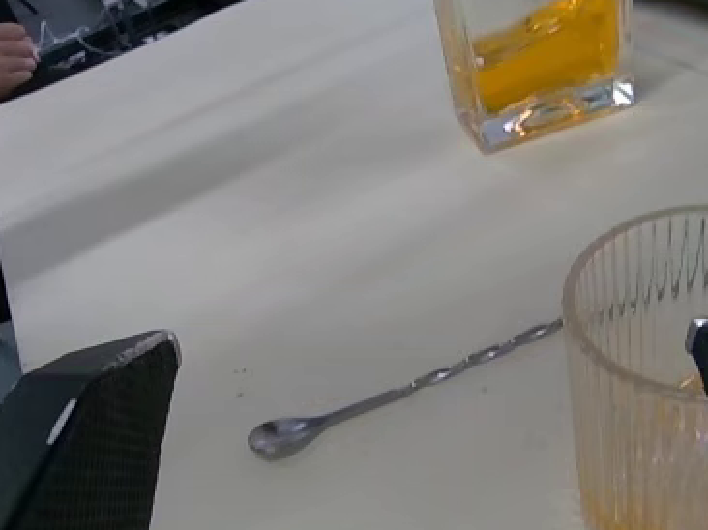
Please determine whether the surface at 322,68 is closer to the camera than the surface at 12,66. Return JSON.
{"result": true}

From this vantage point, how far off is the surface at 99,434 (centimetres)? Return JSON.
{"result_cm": 7}

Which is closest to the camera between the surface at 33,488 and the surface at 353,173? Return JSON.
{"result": "surface at 33,488"}

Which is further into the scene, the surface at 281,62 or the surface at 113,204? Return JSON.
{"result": "surface at 281,62"}

